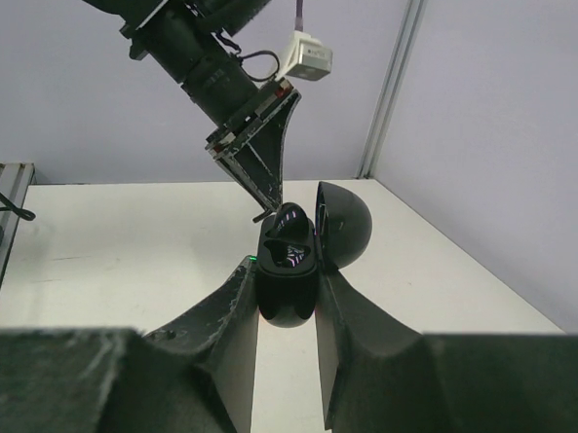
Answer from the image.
- Is the point at (536,300) or the point at (45,301) the nearer one?
- the point at (45,301)
- Compute the norm of the vector from the point at (138,43) to the point at (555,12).
- 587 mm
- Find the depth of the point at (555,12).
- 554 mm
- Compare the point at (17,86) with the point at (326,281): which one is closer to the camera?
- the point at (326,281)
- Is it the point at (147,86) or the point at (138,43) that's closer to the camera?
- the point at (138,43)
